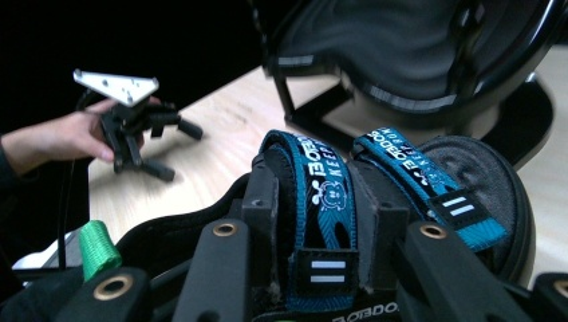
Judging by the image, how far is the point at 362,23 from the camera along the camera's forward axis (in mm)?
282

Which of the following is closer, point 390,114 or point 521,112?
point 390,114

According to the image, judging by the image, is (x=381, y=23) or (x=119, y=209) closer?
(x=381, y=23)

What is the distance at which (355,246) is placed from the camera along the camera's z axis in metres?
0.084

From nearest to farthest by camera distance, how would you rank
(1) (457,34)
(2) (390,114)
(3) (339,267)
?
(3) (339,267)
(1) (457,34)
(2) (390,114)

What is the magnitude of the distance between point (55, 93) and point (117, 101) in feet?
2.528

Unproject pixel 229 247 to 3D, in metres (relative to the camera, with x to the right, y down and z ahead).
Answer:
(-0.012, 0.019, 0.063)

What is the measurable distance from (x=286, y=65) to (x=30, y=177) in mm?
405

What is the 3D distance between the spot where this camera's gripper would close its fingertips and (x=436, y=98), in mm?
117

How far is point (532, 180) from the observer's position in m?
0.235

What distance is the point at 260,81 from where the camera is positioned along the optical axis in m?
0.577

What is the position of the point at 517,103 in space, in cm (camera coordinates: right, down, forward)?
(23.7, -5.7, 29.2)

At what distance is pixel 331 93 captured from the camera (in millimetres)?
427

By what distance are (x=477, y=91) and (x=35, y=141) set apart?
49.8cm

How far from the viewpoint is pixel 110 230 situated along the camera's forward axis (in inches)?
14.60

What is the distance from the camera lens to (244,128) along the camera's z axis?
0.456 meters

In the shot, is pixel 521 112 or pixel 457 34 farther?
pixel 521 112

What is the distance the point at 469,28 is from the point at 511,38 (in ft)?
0.141

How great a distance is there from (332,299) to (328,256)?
13mm

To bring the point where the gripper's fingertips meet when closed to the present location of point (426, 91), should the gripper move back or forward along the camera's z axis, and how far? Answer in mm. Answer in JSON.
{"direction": "forward", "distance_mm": 75}

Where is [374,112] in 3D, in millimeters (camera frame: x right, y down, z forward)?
(64, -34, 205)

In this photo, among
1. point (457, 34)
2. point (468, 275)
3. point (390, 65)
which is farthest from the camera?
point (390, 65)

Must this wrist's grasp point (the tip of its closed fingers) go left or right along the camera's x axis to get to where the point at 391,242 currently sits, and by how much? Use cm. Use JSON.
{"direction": "right", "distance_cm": 1.9}

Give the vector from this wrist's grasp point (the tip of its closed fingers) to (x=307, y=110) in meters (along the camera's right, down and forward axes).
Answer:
(0.025, -0.076, 0.295)

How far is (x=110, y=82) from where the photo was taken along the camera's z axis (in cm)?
37.3

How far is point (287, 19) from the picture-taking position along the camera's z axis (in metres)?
0.355

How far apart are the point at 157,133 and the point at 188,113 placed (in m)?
0.131
